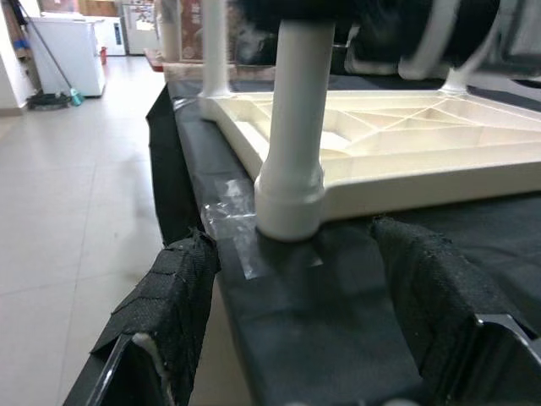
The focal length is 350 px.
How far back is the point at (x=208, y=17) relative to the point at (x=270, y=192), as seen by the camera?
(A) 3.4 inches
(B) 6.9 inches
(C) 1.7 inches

B

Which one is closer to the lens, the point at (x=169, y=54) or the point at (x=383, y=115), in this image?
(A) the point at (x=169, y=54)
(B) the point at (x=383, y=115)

B

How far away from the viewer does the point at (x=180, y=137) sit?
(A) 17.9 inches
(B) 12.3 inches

A

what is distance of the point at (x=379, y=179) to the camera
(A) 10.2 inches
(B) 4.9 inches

A

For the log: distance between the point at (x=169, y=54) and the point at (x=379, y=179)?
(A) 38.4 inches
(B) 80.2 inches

A

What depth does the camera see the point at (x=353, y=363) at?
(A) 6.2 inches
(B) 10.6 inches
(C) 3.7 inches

A

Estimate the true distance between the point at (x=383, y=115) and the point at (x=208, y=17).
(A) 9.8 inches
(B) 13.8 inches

A

